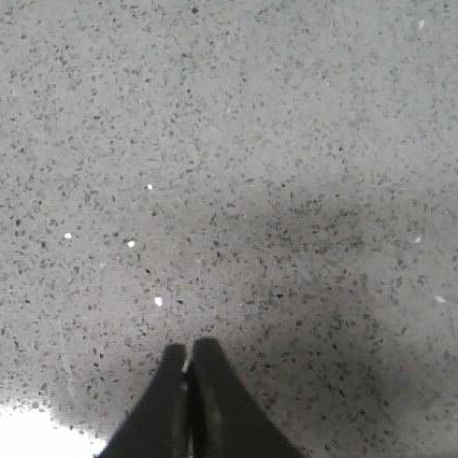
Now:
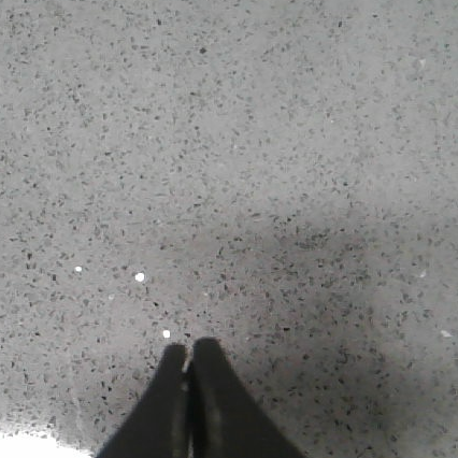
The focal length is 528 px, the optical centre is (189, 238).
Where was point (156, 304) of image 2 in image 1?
[148, 271]
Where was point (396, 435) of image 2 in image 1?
[389, 400]
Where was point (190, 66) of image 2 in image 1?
[182, 26]
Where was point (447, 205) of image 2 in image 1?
[444, 170]
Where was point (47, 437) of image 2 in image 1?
[39, 404]
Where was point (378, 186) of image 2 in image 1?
[374, 151]
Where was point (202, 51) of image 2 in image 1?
[194, 10]
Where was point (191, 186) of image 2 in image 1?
[183, 151]
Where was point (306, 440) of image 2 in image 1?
[299, 405]
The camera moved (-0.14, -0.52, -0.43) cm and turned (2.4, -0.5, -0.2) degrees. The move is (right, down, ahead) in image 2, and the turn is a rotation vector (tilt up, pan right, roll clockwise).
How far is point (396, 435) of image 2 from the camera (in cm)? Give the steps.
Match in image 1: (389, 400)
Lens distortion: small
Without the rotation = (389, 400) rotated by (-2.4, 0.5, 0.2) degrees = (397, 426)
Parallax in y = 426 - 435 = -9 px, too small to triangulate
Estimated depth: about 23.1 cm
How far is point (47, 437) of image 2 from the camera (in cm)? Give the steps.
Match in image 1: (39, 404)
Lens distortion: small
Without the rotation = (39, 404) rotated by (-2.4, 0.5, 0.2) degrees = (41, 428)
Parallax in y = 428 - 437 = -9 px, too small to triangulate
Estimated depth: about 22.3 cm
